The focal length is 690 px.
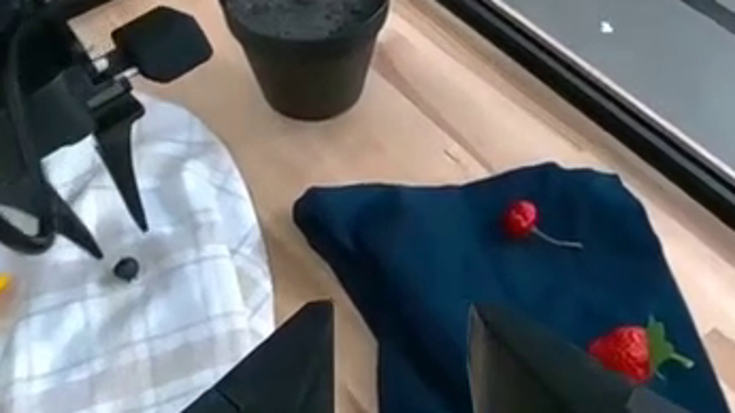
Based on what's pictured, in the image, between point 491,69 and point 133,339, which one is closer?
point 133,339

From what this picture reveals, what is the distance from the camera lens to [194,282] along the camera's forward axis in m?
0.409

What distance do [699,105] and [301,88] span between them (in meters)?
1.468

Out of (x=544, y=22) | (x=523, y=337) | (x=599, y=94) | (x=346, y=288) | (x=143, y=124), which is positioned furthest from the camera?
(x=544, y=22)

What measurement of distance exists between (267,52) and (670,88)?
150.2 cm

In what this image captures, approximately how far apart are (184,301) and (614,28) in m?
1.696

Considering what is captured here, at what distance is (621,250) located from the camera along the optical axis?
0.461 meters

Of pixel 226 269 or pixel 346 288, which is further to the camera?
pixel 346 288

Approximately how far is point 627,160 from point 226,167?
28.9 centimetres

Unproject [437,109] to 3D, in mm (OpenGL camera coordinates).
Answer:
(54, 75, -538)

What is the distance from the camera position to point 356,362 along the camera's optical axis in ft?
1.374

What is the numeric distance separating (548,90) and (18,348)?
0.419 m

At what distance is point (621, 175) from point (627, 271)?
0.083 meters

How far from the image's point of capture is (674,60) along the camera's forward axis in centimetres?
176.7

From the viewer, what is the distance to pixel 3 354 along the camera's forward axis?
40.1cm

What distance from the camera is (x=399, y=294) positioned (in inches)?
16.15

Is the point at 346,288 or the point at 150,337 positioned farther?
the point at 346,288

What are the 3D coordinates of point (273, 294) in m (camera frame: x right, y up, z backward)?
(-0.060, -0.057, -0.441)

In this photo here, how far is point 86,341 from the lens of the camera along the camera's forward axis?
398 mm

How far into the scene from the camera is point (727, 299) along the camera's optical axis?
1.473 ft

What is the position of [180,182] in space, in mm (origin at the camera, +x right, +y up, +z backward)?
(-124, 16, -452)

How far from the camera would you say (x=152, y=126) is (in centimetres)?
48.0

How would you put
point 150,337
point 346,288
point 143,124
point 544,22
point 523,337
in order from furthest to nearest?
1. point 544,22
2. point 143,124
3. point 346,288
4. point 150,337
5. point 523,337
